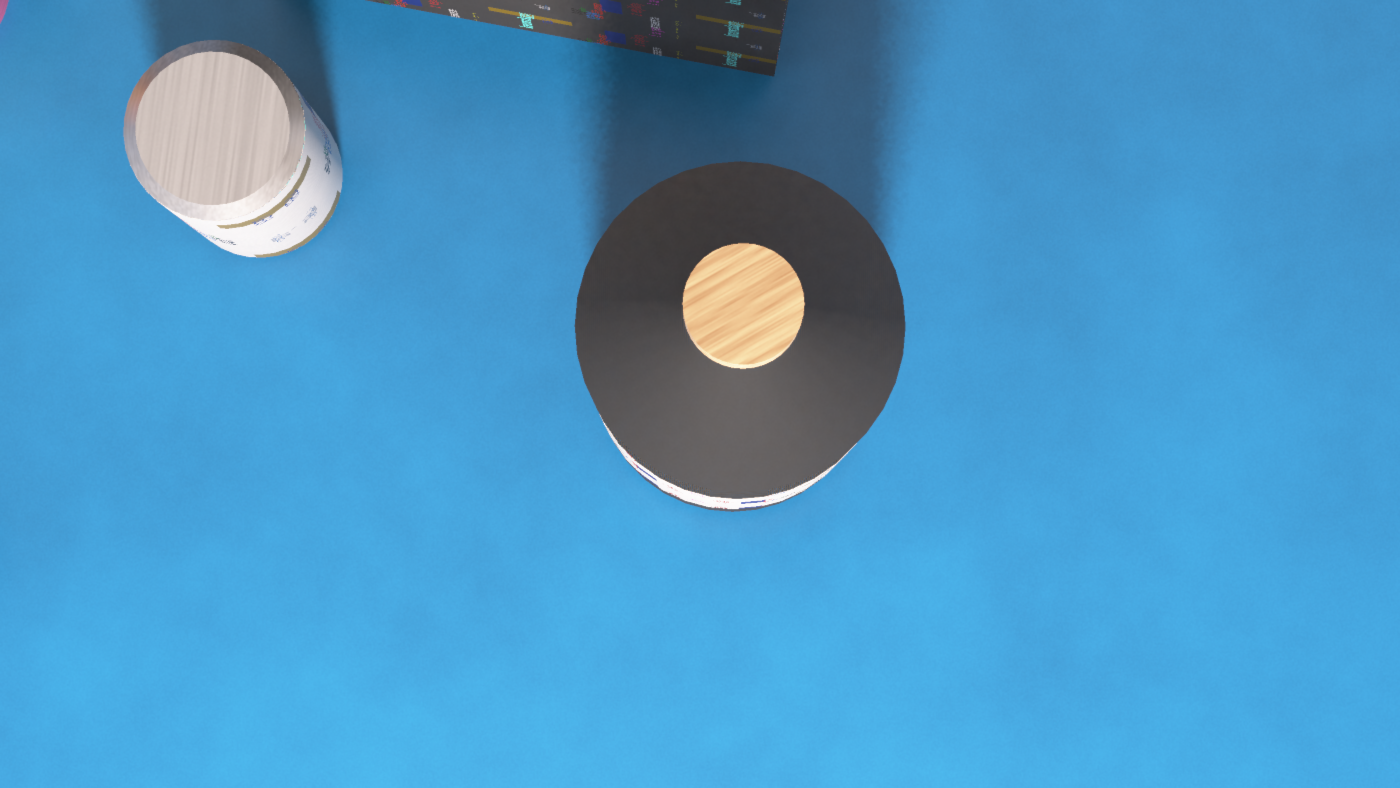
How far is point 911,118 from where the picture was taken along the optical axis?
131.0 centimetres

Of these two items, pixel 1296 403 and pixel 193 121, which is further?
pixel 1296 403

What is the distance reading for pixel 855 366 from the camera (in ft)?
3.447

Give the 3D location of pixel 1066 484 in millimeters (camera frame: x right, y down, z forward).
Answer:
(118, 29, 1304)

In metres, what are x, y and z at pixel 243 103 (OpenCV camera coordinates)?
(-0.133, -0.085, 1.176)

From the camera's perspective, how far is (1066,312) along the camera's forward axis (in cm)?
130.7

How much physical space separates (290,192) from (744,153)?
0.178 meters

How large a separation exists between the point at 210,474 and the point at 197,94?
0.171m

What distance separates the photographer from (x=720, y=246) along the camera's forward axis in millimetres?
1025

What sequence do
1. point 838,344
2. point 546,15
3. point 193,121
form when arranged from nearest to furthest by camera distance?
point 838,344 < point 193,121 < point 546,15

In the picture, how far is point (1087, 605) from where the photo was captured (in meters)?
1.302

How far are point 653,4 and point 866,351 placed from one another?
0.189 meters

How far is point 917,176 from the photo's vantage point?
1.309 metres

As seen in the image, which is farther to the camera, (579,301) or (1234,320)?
(1234,320)

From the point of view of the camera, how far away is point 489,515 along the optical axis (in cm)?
130.3

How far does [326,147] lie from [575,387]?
120 millimetres

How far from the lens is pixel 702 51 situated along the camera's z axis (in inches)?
50.49
